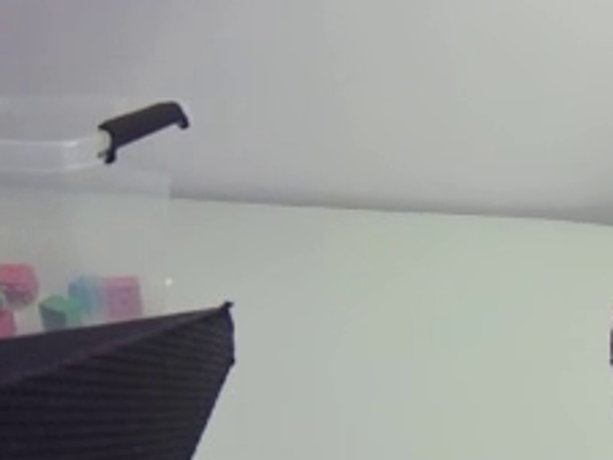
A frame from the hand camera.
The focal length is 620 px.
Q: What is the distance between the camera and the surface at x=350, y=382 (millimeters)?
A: That's 432 millimeters.
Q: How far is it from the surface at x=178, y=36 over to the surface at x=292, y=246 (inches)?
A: My estimate is 13.0 inches.
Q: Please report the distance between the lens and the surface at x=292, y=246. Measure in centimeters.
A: About 68.3 centimeters.
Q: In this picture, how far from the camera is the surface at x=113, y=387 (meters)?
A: Roughly 0.073 meters.
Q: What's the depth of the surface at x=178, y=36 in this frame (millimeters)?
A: The depth is 785 millimeters.
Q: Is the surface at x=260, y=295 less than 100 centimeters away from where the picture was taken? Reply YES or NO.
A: YES
